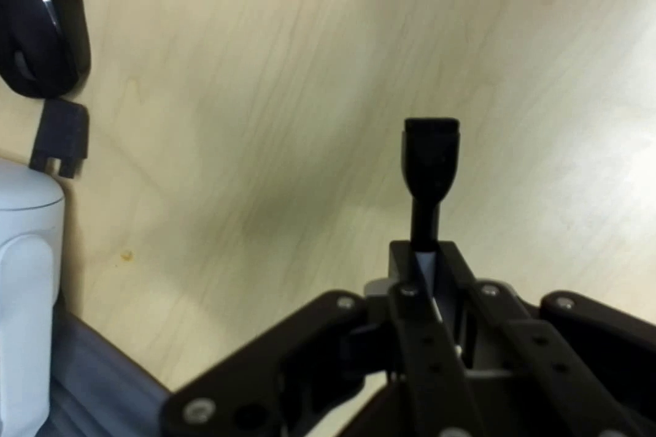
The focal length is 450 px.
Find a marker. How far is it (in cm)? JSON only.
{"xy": [431, 166], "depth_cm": 15.6}
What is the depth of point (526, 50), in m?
0.254
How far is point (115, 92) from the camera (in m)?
0.292
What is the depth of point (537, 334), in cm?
10.0
